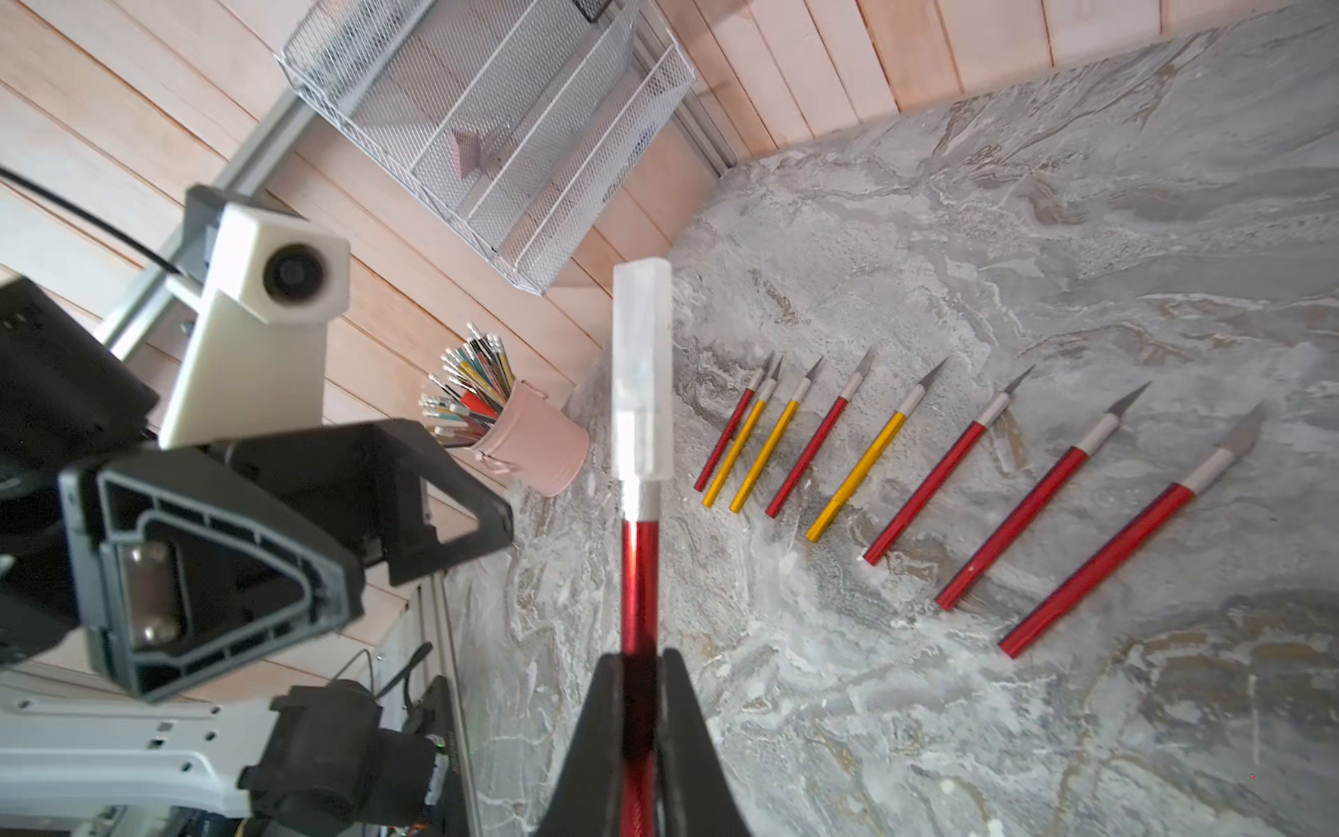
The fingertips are 19.4 cm off the work surface.
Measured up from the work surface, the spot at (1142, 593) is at 0.0 cm.
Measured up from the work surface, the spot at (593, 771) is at 22.0 cm.
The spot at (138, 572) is 27.7 cm above the work surface.
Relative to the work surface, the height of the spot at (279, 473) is 26.3 cm.
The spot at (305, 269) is 29.0 cm above the work surface.
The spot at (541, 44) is 28.1 cm above the work surface.
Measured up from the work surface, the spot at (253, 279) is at 29.8 cm.
